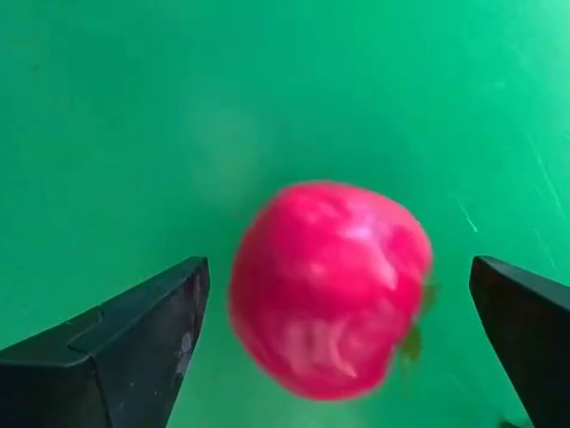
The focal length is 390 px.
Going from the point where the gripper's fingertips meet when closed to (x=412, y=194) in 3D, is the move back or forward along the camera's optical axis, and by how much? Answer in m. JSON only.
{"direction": "forward", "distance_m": 0.059}

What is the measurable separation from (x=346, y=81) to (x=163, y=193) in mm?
91

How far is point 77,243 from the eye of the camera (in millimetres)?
165

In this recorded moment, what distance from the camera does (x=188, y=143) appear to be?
166mm

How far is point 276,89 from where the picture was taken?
167 mm

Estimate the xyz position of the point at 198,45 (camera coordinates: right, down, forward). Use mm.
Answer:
(-36, -71, 166)

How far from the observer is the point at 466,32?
167 millimetres

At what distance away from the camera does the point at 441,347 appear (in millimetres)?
168

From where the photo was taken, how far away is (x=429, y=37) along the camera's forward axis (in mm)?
167

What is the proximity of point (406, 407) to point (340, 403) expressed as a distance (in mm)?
31

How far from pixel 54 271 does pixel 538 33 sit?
236 millimetres

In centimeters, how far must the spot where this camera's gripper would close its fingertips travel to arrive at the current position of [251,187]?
7.3

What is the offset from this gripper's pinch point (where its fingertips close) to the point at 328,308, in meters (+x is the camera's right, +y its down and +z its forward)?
(-0.005, 0.010, 0.011)

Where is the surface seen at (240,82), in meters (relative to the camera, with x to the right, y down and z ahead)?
(-0.019, -0.056, 0.167)

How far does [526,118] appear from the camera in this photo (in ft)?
0.549

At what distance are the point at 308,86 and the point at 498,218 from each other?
103 millimetres

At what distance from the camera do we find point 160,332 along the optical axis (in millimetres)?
82

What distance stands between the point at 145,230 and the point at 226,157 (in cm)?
4.5

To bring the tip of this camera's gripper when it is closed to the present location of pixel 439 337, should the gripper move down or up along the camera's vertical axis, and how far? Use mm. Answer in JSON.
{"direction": "down", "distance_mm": 36}

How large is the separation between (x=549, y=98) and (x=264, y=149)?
132 millimetres

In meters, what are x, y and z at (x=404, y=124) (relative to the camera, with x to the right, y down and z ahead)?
(0.053, -0.039, 0.167)

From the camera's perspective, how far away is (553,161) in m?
0.167
